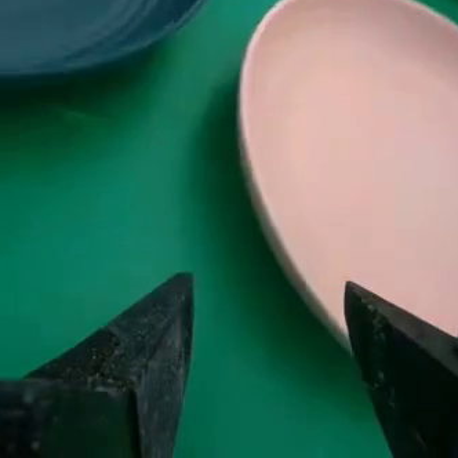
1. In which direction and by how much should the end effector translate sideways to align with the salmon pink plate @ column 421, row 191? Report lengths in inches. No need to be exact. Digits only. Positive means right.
3
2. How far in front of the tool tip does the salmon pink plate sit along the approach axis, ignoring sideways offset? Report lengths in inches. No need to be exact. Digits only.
4
